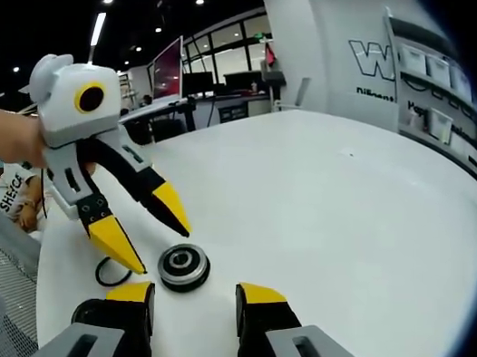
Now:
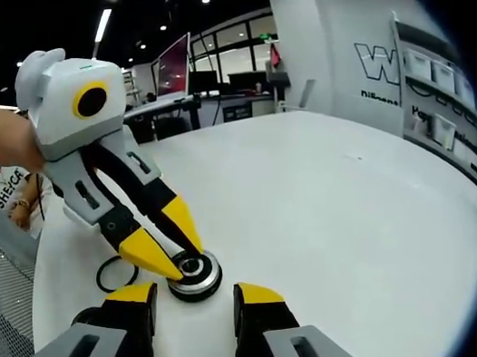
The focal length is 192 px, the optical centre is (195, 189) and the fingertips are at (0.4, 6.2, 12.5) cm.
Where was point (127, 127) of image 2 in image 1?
[123, 127]
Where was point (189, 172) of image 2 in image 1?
[184, 173]
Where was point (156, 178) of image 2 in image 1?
[148, 167]
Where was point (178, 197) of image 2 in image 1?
[167, 183]
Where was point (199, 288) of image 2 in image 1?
[188, 278]
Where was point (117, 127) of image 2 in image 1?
[113, 125]
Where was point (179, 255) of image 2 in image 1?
[170, 250]
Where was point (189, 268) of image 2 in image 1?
[179, 261]
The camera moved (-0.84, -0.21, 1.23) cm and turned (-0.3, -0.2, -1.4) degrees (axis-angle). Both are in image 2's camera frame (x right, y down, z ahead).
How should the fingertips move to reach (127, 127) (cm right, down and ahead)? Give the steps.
Match in image 1: (123, 127)
Lens distortion: small
Without the rotation = (123, 127) rotated by (0.3, 0.2, 1.4) degrees = (125, 124)
Shift in y = 124 − 127 = -3 px, too small to triangulate
Estimated depth ≈ 16.3 cm
Right of the camera ≈ -6.2 cm
Down from the camera ≈ -5.7 cm
From the fingertips = (right, down, depth) − fingertips = (-6.2, -5.7, 16.3) − (0.4, 6.2, 12.5) = (-6.6, -11.9, 3.8) cm
If I closed now, would that point be between the fingertips? no
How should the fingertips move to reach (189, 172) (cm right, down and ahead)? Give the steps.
Match in image 1: (184, 173)
Lens distortion: small
Without the rotation = (184, 173) rotated by (0.3, 0.2, 1.4) degrees = (185, 172)
Shift in x = 185 − 189 = -4 px, too small to triangulate
Estimated depth ≈ 32.6 cm
Right of the camera = (x − centre x) × depth / focal length = (189 − 195) × 32.6 / 192 = -1.0 cm
Down from the camera = (y − centre y) × depth / focal length = (172 − 189) × 32.6 / 192 = -2.9 cm
From the fingertips = (right, down, depth) − fingertips = (-1.0, -2.9, 32.6) − (0.4, 6.2, 12.5) = (-1.4, -9.1, 20.1) cm
If I closed now, would that point be between the fingertips? no
